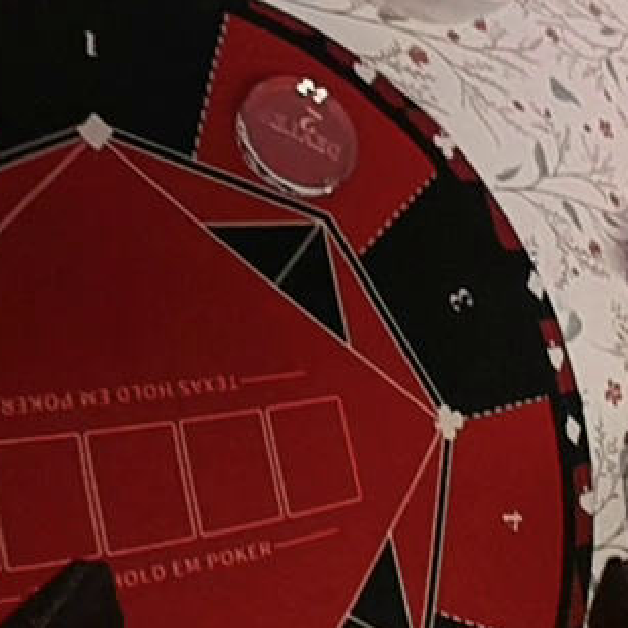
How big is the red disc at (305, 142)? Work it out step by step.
Real size ≈ 6.0 cm
Opposite edges: (244, 101), (350, 172)
Size in pixels = sqrt((350 - 244)^2 + (172 - 101)^2) = 128 px
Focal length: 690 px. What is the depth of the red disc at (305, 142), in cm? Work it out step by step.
Depth = focal length * real size / size in pixels = 690 * 6.0 / 128 = 32.3 cm
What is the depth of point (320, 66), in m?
0.35
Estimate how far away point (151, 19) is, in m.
0.31
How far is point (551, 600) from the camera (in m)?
0.31
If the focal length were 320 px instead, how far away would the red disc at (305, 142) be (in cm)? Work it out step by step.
Depth = focal length * real size / size in pixels = 320 * 6.0 / 128 = 15.0 cm
